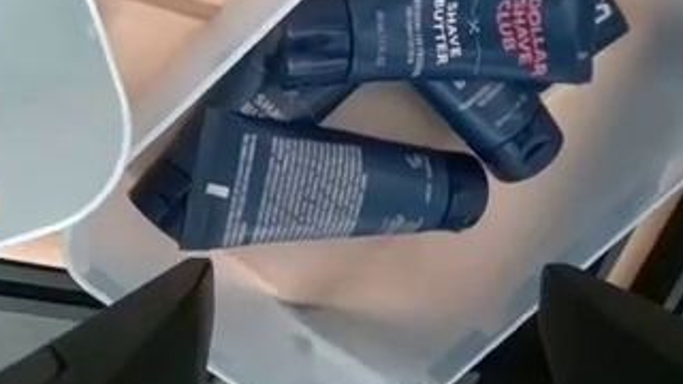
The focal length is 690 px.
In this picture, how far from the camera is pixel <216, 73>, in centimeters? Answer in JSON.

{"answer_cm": 15.8}

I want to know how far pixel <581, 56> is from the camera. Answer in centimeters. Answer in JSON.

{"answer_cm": 22.0}

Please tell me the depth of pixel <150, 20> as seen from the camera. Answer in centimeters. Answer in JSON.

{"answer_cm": 21.4}

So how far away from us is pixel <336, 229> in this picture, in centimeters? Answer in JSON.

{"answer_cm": 22.7}

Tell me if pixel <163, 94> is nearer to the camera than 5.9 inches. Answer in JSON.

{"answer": false}

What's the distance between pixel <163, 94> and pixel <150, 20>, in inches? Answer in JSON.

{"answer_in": 1.5}

